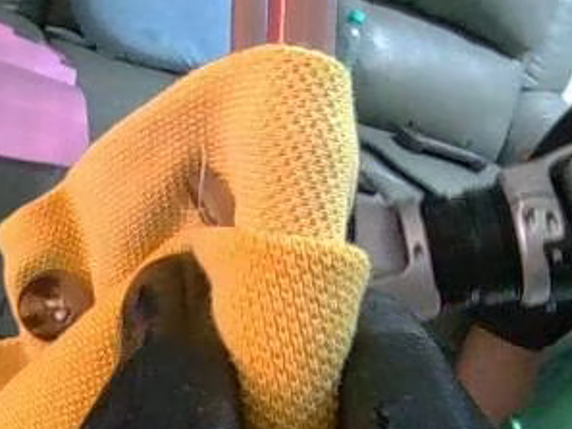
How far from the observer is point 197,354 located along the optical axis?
2.71 inches

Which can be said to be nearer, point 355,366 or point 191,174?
point 355,366

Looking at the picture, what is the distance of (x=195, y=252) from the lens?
85 mm

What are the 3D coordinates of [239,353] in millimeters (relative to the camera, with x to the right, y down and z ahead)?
(-4, 13, 71)

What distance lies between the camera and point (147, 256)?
0.107m

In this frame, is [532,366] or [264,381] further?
[532,366]

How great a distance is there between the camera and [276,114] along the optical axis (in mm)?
82

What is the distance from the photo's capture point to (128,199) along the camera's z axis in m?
0.109

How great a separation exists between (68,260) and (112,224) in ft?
0.045

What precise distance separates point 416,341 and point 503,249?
0.302 m

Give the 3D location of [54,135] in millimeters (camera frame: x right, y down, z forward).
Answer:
(-298, -102, 985)

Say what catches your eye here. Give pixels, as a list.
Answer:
- yellow cloth (168, 235)

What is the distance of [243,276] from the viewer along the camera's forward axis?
0.238 feet

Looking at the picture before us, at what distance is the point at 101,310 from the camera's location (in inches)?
4.04

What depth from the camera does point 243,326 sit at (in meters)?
0.071

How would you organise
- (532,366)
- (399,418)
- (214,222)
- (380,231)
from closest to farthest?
1. (399,418)
2. (214,222)
3. (380,231)
4. (532,366)

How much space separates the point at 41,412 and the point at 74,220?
3.3cm
